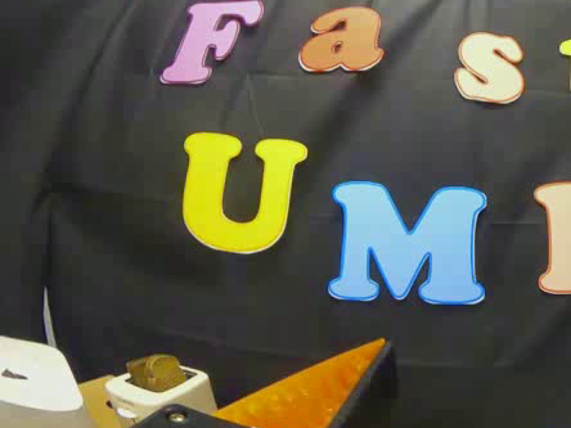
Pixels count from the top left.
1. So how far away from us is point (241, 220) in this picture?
The camera is 1047 mm from point (241, 220).
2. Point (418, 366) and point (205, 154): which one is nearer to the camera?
The closer one is point (418, 366).
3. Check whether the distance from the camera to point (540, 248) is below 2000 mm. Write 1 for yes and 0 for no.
1
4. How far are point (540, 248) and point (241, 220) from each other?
Approximately 732 mm.
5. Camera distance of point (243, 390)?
I'd say 1000 mm.
